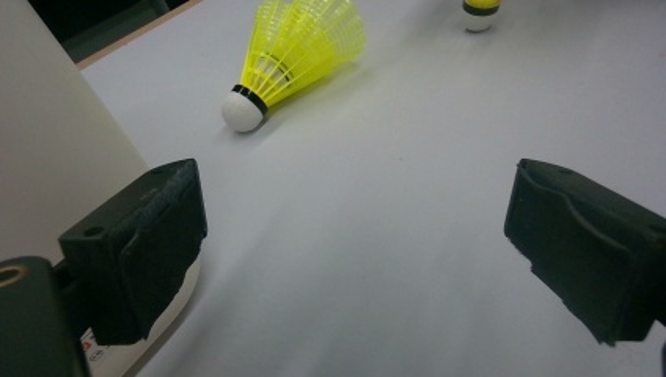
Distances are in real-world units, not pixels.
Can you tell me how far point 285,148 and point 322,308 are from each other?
106 millimetres

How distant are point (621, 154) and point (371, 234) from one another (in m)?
0.126

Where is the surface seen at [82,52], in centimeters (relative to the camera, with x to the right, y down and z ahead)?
(-107.0, -58.1, 144.8)

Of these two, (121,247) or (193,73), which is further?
(193,73)

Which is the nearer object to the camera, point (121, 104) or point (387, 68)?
point (387, 68)

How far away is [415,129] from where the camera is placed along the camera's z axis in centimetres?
20.0

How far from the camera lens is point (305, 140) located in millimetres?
211

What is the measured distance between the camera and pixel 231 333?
5.24 inches

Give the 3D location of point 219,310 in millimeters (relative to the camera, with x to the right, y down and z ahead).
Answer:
(-47, 51, 141)

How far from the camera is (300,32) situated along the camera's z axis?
0.221 m

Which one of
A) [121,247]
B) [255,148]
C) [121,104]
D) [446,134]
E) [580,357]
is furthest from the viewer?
[121,104]

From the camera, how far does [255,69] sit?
216 mm

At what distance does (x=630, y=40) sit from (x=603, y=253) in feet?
0.804

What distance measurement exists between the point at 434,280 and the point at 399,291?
0.047 feet

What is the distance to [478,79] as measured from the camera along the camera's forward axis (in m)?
0.224

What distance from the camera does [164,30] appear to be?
1.327ft

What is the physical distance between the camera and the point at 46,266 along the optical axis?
6.2 centimetres

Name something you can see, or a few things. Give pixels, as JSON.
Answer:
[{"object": "white plastic bin", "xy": [47, 142]}]
